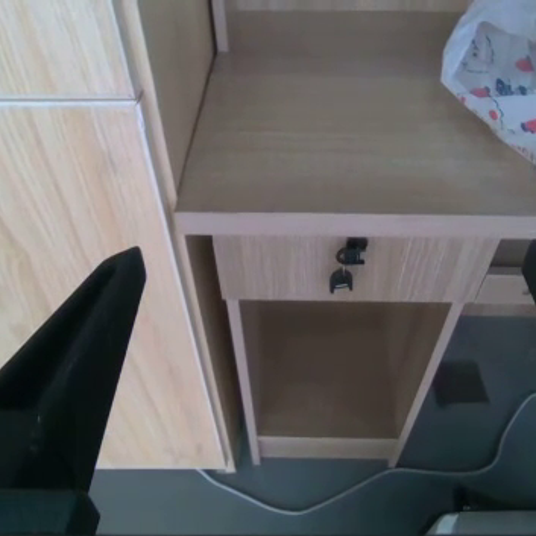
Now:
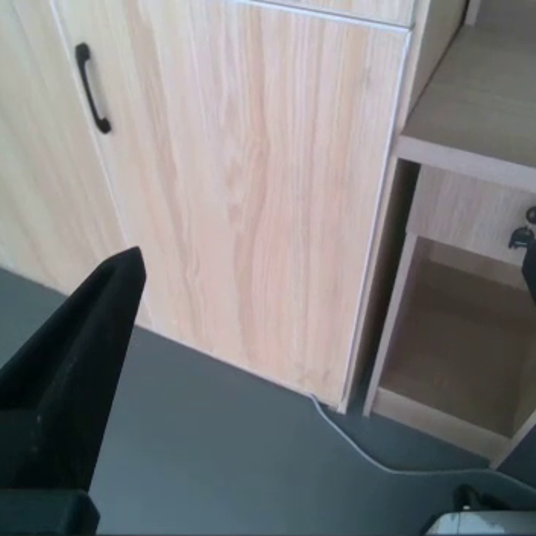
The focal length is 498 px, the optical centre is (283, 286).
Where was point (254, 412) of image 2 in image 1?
[137, 509]
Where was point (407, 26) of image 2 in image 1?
[132, 98]
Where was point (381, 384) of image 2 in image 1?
[260, 433]
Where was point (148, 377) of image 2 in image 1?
out of view
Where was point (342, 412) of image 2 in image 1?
[231, 471]
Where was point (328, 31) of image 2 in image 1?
[39, 119]
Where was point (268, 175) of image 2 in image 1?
[41, 285]
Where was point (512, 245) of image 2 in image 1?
[334, 288]
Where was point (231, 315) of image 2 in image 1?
hidden
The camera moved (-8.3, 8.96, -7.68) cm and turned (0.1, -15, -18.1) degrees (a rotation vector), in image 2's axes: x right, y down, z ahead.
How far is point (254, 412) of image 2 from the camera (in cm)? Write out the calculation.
Same point in image 1: (137, 509)
Lens distortion: small
With the camera's turn undone = (137, 509) rotated by (-0.1, 15, 18.1) degrees = (211, 464)
Parallax in y = 464 - 412 = 52 px
Pixels from centre = 464 - 286 = 178 px
Depth = (focal length * move down - pixels from centre * move ahead) / parallax = (498 * 8.96 - 178 * (-7.68)) / 52 = (4462.08 - (-1367.04)) / 52 = 5829.12 / 52 = 112.1 cm
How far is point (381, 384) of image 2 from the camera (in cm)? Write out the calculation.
Same point in image 1: (260, 433)
Lens distortion: small
With the camera's turn undone = (260, 433) rotated by (-0.1, 15, 18.1) degrees = (344, 441)
Parallax in y = 441 - 384 = 57 px
Pixels from centre = 441 - 286 = 155 px
Depth = (focal length * move down - pixels from centre * move ahead) / parallax = (498 * 8.96 - 155 * (-7.68)) / 57 = (4462.08 - (-1190.4)) / 57 = 5652.48 / 57 = 99.2 cm
